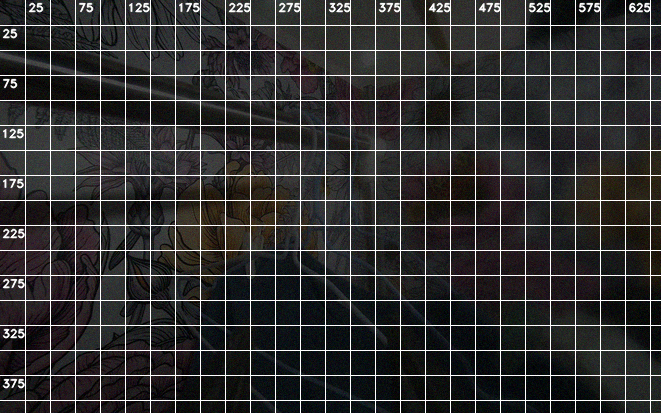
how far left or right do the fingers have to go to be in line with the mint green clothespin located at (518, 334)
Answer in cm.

12.9 to the right

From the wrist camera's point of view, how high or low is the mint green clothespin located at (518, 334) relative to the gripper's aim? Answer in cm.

5.6 down

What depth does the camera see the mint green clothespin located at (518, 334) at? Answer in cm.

15.3

